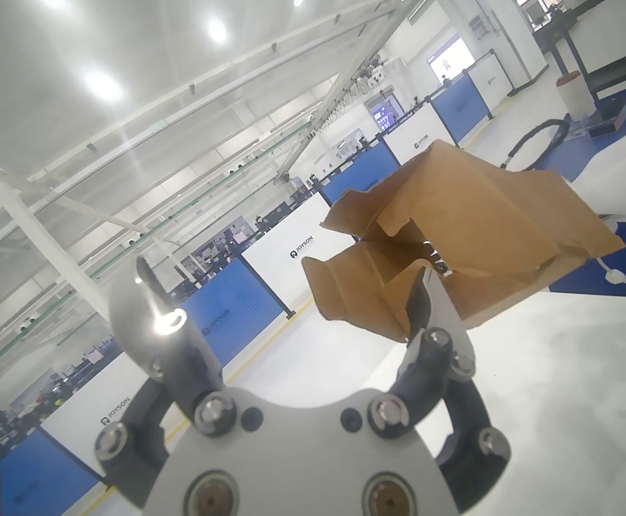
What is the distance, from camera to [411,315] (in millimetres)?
112

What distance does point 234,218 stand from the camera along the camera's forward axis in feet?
18.091

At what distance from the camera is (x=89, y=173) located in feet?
11.015

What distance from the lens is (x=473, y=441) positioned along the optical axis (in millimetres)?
64

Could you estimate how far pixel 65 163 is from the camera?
323.3cm

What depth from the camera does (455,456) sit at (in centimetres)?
6.4

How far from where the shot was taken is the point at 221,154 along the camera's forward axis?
5417 millimetres

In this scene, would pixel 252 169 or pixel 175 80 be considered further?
pixel 252 169

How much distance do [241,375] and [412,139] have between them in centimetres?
428.0

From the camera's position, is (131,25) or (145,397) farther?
(131,25)

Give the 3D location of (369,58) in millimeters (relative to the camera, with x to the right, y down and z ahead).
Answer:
(1563, -4760, 5361)

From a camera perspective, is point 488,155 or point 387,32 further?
point 387,32

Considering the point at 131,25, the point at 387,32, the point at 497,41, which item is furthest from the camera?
the point at 387,32

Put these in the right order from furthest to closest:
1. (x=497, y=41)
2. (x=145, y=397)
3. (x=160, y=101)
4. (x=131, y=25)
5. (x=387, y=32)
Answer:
1. (x=387, y=32)
2. (x=497, y=41)
3. (x=160, y=101)
4. (x=131, y=25)
5. (x=145, y=397)

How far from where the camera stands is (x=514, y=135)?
2977mm

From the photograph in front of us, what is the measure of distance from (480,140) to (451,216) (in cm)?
503.9

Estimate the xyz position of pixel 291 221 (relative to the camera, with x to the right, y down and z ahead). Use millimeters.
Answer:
(-168, -519, 3272)

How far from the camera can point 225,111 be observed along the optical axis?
487.5cm

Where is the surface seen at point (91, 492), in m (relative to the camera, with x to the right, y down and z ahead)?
(-2.542, 2.809, 2.416)

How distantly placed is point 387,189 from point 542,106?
5.056 m

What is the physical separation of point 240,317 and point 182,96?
11.921 ft

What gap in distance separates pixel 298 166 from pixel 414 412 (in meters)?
6.305

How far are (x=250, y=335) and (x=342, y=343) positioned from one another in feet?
5.138
